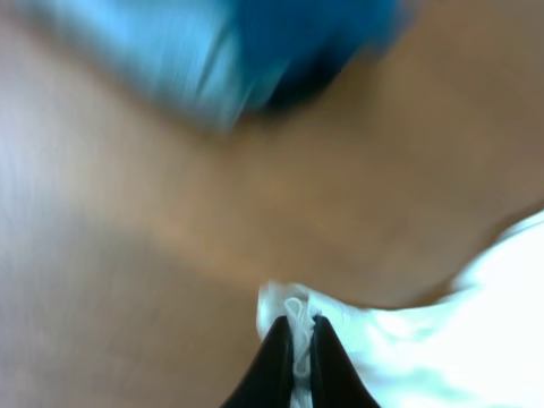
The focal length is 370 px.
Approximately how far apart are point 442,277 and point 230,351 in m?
0.20

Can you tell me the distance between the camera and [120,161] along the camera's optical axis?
0.833ft

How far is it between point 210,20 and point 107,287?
16.9cm

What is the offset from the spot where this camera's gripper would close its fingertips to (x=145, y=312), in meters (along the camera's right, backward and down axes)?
(-0.087, -0.146, 0.035)

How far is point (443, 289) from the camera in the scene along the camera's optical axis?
0.32 m

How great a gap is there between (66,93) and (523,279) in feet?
1.36

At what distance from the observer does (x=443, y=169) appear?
13.50 inches

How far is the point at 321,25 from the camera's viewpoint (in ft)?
0.70

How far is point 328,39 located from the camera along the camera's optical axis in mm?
220

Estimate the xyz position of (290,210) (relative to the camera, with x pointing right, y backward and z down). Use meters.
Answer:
(0.015, -0.285, 0.005)

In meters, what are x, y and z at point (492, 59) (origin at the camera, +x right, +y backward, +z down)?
(0.253, -0.398, -0.166)

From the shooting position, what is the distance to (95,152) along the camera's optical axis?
0.820 feet

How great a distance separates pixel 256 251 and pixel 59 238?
4.87 inches

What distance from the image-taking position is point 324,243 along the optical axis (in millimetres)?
288

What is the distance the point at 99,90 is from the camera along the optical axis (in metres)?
0.26

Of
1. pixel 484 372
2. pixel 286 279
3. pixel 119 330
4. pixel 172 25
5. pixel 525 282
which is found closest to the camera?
pixel 172 25

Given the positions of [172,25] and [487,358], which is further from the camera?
[487,358]

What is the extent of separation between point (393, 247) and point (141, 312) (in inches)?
7.91

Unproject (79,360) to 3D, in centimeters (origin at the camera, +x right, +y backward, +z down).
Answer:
(-11.2, -22.5, 9.2)

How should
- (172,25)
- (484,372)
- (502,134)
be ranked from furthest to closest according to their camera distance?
(502,134) → (484,372) → (172,25)

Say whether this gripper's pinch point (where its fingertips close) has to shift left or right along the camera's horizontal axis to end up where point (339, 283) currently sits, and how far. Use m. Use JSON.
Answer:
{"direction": "right", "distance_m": 0.045}

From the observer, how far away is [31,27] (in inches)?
9.96

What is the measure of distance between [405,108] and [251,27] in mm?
196

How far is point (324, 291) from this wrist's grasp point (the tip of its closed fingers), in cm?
19.2

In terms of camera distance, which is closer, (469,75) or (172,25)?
(172,25)

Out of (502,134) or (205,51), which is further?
(502,134)

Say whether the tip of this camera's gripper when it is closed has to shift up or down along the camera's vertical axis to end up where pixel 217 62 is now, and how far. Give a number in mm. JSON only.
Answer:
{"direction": "up", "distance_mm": 112}
